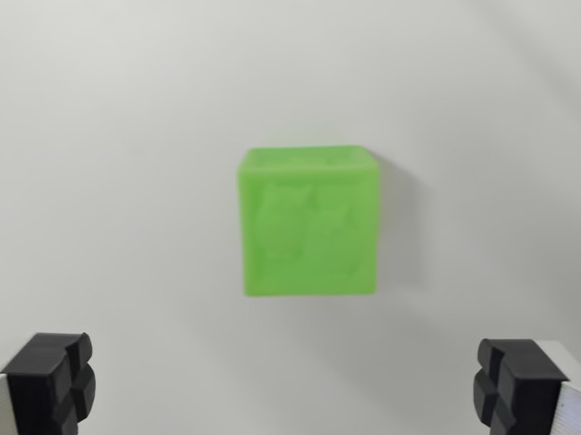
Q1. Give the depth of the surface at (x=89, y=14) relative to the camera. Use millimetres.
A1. Depth: 219 mm.

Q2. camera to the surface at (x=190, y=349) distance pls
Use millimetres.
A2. About 263 mm.

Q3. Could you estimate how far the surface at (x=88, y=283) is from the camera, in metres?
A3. Maybe 0.253 m.

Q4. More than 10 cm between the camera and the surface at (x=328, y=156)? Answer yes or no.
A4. yes

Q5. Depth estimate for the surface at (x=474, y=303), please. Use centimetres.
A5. The surface at (x=474, y=303) sits about 25.5 cm away.

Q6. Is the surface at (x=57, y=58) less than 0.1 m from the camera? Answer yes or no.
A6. no

